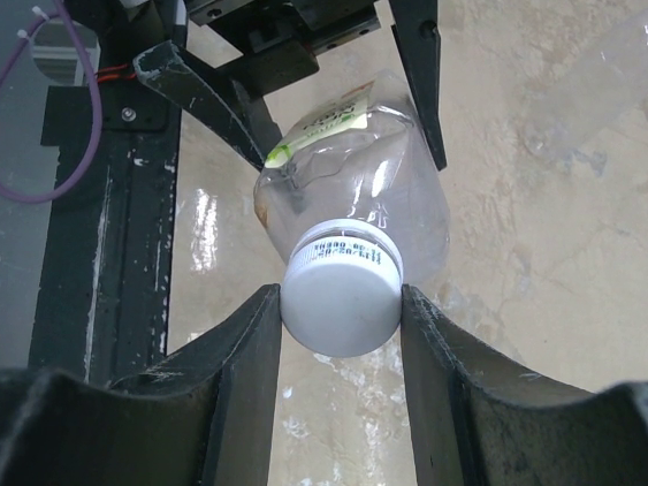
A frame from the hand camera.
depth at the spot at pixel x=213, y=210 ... 44.7 cm.
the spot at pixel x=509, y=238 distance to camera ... 45.8 cm.
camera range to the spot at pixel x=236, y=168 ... 46.0 cm.
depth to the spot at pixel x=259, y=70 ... 23.7 cm.
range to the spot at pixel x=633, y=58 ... 33.8 cm.
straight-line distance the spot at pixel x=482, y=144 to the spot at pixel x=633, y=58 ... 16.6 cm.
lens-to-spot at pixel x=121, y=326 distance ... 40.9 cm.
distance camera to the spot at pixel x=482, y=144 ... 48.4 cm.
